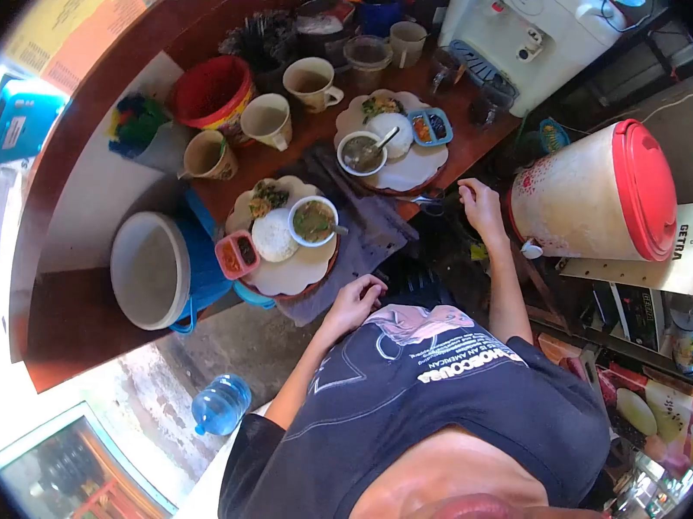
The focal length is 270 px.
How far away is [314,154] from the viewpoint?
0.534 meters

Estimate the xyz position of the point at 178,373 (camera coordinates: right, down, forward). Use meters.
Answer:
(-1.093, 0.733, 1.363)

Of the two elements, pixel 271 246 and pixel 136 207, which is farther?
pixel 136 207

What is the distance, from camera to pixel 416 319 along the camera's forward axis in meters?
0.405

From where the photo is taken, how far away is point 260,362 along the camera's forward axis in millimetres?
1410

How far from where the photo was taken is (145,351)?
1.211 metres

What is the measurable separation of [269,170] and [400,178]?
0.934 ft

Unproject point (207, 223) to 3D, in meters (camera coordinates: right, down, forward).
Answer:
(-0.328, -0.087, 0.567)

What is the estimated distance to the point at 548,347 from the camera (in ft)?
2.418

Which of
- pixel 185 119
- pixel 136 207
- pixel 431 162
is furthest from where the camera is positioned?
pixel 136 207

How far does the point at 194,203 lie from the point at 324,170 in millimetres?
334

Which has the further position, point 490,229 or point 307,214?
point 307,214

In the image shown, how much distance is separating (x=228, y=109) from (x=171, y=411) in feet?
5.248

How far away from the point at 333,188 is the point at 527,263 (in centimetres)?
56.8

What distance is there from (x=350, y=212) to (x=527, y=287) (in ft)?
1.965

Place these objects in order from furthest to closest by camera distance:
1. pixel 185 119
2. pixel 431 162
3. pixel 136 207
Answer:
pixel 136 207, pixel 431 162, pixel 185 119

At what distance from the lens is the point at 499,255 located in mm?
367

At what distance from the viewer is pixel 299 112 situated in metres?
0.543

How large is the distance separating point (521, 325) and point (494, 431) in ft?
0.881

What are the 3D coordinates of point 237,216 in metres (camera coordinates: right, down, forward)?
(-0.225, -0.091, 0.518)

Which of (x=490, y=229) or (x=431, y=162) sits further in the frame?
(x=431, y=162)

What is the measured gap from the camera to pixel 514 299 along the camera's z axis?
0.361 metres

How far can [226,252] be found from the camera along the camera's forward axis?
51.1 centimetres
